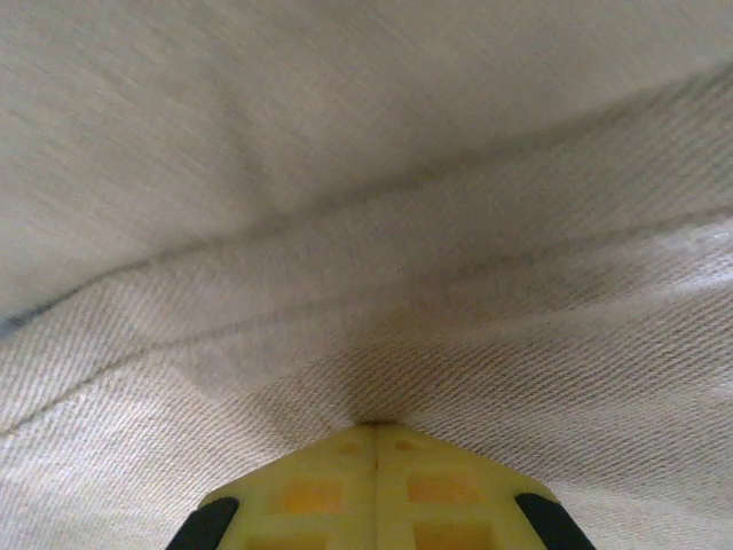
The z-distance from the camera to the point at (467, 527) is 0.058 m.
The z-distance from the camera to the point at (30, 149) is 0.064 m.
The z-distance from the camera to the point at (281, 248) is 0.069 m.
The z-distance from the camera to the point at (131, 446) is 0.105 m.
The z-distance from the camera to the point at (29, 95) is 0.060 m.
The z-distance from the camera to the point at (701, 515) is 0.096 m.
